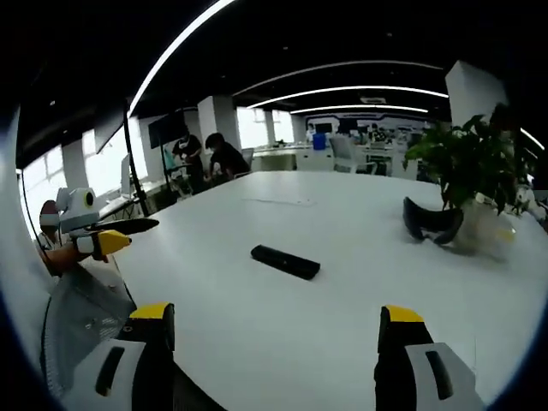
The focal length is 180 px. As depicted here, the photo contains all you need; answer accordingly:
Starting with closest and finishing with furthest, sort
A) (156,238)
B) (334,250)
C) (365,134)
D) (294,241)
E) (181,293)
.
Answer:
1. (181,293)
2. (334,250)
3. (294,241)
4. (156,238)
5. (365,134)

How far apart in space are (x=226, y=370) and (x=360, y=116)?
640.9 centimetres

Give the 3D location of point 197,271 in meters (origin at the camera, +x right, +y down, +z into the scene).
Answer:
(-0.168, 0.113, 0.352)

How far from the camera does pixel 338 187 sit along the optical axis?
2.572ft

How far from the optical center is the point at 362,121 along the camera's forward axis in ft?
15.395

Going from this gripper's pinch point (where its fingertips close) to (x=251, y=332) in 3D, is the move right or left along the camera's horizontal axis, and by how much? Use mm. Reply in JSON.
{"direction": "left", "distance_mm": 45}

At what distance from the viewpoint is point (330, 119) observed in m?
4.986

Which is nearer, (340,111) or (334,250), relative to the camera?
(334,250)

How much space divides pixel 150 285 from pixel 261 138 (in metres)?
5.445

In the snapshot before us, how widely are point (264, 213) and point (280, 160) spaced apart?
2702mm

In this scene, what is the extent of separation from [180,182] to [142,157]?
2.122 metres

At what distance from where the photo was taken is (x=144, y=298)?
0.270m

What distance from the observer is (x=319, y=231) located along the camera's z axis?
44.5 cm

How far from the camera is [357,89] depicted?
3.865m

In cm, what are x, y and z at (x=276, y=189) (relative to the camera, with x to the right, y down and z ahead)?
(0.7, -13.6, 84.3)

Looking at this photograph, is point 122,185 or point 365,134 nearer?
point 122,185

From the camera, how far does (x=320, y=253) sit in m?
0.362

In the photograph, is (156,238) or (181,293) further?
(156,238)

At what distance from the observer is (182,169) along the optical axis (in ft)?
6.878

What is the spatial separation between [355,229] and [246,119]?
5.122 meters

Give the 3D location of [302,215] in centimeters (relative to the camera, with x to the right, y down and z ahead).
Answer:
(8.3, -1.0, 54.8)

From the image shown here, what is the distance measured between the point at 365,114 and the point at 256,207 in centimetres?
594.8

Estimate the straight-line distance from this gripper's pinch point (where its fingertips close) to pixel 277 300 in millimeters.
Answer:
156

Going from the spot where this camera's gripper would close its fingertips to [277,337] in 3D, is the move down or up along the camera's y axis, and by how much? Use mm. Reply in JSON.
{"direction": "down", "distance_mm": 103}

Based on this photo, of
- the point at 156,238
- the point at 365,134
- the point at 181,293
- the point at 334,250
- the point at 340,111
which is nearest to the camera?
the point at 181,293

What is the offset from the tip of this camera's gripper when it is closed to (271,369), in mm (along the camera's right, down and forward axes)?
(-16, 123, 31)

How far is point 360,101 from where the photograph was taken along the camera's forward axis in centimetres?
432.6
